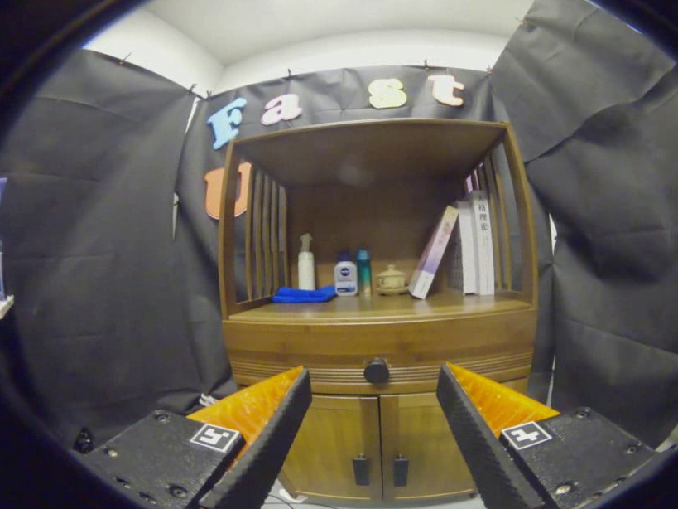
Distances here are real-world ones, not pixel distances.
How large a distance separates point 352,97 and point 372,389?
62.78 inches

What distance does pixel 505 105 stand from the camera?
952mm

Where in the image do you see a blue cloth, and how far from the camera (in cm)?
(304, 294), 63.4 cm

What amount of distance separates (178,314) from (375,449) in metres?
1.18

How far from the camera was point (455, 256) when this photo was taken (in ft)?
2.01

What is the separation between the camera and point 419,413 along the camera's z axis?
1.164 feet

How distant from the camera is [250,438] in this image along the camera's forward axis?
7.0 cm

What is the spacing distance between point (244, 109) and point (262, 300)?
1.50 metres

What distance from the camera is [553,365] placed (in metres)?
0.73

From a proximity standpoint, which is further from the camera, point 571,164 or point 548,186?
point 548,186

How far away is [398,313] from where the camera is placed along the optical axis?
42.6cm

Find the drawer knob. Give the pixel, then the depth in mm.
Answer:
(377, 370), 344 mm

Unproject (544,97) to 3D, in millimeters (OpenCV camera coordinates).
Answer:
(815, -789, 651)

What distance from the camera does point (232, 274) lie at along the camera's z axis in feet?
1.56

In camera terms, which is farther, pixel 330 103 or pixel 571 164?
pixel 330 103

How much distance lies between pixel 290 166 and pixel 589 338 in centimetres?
112.2

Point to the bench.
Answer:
[376,304]

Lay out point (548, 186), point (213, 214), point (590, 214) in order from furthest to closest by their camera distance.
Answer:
point (213, 214)
point (548, 186)
point (590, 214)

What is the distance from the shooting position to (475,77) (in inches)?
43.09

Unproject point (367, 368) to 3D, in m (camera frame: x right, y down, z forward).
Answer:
(0.037, 0.186, 0.347)
